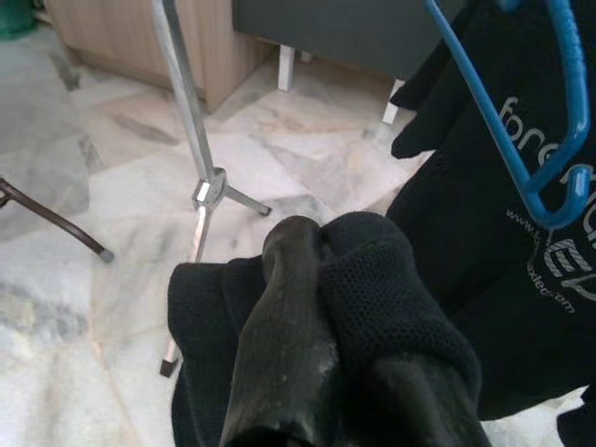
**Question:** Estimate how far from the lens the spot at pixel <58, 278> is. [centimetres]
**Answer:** 79.5

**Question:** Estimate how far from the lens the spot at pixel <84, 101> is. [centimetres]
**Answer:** 115.0

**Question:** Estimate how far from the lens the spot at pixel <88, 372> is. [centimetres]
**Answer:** 69.0

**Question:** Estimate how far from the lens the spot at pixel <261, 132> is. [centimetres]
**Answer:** 116.4

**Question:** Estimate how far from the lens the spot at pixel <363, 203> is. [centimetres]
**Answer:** 103.6

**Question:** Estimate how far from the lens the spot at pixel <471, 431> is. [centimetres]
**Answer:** 6.2

